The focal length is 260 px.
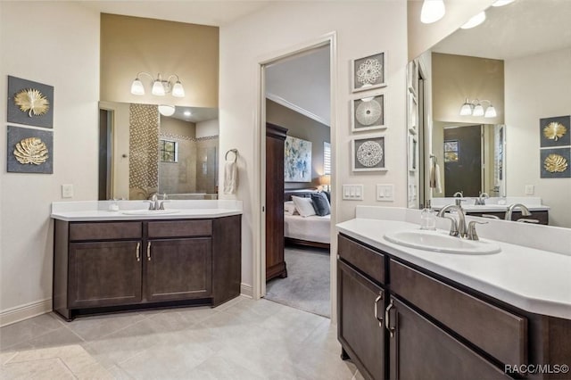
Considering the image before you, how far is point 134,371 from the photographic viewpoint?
156 cm

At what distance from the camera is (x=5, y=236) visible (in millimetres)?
2100

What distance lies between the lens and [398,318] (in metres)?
1.11

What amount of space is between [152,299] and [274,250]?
1.35 metres

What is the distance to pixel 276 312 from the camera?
2.32 metres

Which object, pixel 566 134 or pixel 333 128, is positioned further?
pixel 333 128

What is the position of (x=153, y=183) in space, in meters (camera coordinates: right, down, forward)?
(-1.37, -0.07, 2.72)

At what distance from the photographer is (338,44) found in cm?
212

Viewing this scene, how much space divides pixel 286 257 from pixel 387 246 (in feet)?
10.0

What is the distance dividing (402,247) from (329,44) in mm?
1835

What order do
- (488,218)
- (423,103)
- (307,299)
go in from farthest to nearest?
(307,299)
(423,103)
(488,218)

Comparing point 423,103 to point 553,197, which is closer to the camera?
point 553,197

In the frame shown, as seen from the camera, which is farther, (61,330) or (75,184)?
(75,184)

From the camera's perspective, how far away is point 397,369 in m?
1.11

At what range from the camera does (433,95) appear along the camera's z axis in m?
1.66

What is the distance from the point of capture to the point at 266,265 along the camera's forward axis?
2.95 meters

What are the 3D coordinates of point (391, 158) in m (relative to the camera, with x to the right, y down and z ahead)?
(0.76, -0.23, 1.90)

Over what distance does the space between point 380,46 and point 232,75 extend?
1517mm

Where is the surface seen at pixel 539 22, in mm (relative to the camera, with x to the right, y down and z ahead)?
(1051, -693, 1091)

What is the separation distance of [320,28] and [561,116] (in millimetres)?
1808

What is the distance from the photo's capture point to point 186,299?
7.55 ft

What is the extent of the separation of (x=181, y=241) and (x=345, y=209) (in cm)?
142

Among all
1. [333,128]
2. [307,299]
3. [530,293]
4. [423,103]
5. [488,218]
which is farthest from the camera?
[307,299]
